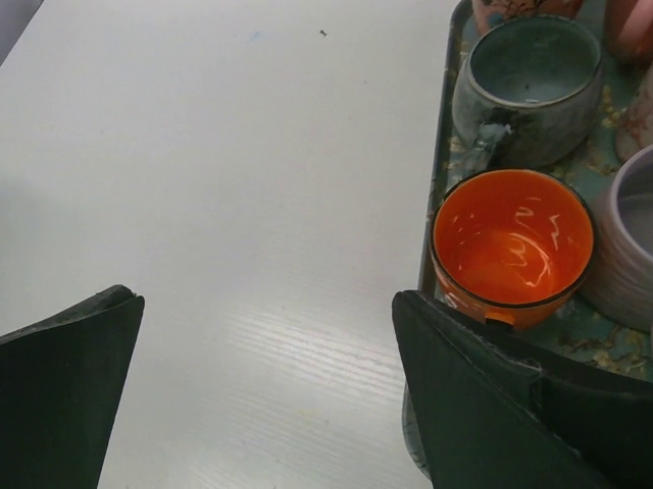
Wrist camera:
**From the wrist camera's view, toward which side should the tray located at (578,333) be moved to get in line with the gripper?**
left

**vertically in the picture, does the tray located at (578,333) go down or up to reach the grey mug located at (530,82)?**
up

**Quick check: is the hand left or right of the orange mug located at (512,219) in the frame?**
left

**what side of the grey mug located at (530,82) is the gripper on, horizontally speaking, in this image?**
left

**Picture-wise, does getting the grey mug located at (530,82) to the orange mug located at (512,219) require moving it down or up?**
down

